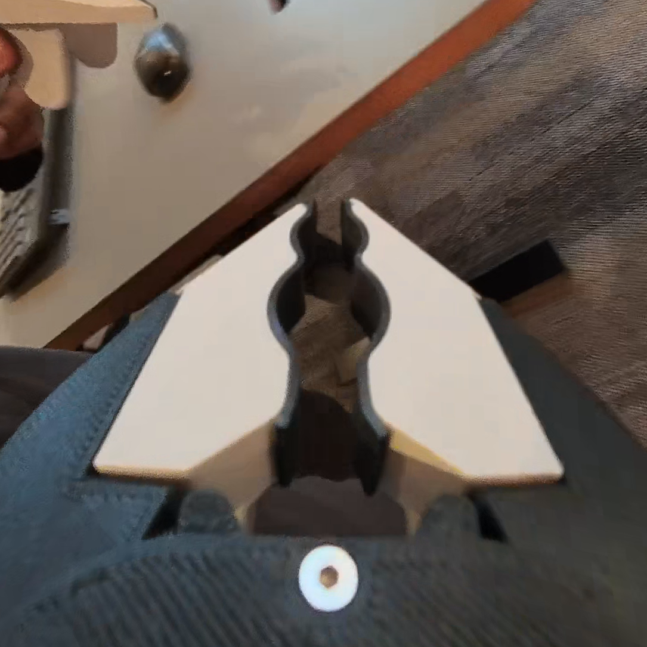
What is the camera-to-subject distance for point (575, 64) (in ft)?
3.171

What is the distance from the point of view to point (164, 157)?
460 millimetres

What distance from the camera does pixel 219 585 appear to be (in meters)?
0.055

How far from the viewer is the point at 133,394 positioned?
7.8cm

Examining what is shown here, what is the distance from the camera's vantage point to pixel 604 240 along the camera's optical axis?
0.898 m

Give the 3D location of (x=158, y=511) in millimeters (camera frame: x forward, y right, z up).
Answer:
(65, -20, -22)

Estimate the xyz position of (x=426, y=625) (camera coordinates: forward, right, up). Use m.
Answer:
(0.052, 0.010, -0.028)

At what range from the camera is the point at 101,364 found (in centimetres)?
8.2

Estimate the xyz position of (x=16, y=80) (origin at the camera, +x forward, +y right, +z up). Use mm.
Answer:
(215, -147, 118)

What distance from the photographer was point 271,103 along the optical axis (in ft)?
1.252

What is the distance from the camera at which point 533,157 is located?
99.5cm

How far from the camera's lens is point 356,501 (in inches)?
13.58
